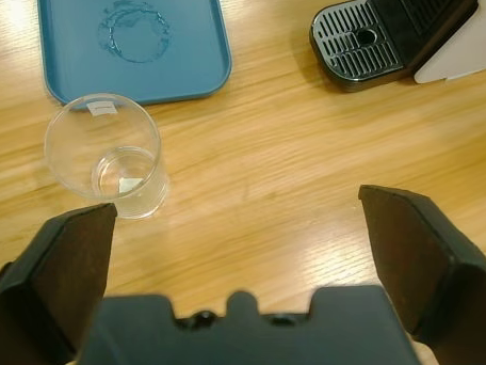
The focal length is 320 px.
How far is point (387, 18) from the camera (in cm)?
30.0
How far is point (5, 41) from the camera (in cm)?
29.4
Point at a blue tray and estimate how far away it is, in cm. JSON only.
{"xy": [132, 22], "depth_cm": 30.8}
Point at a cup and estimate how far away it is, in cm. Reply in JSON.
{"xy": [101, 145], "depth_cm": 28.7}
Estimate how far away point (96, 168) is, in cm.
28.2
